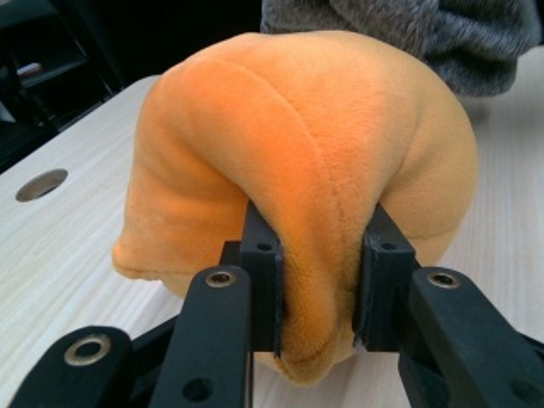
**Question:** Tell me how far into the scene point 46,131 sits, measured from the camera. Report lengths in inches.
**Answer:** 44.9 inches

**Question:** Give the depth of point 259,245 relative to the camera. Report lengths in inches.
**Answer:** 3.1 inches

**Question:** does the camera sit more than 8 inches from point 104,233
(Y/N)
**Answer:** Y

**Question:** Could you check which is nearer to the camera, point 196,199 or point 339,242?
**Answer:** point 339,242

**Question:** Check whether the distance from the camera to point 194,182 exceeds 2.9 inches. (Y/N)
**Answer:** Y

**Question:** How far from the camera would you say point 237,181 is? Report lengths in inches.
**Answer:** 3.6 inches

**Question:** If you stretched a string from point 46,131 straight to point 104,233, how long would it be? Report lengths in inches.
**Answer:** 42.2 inches

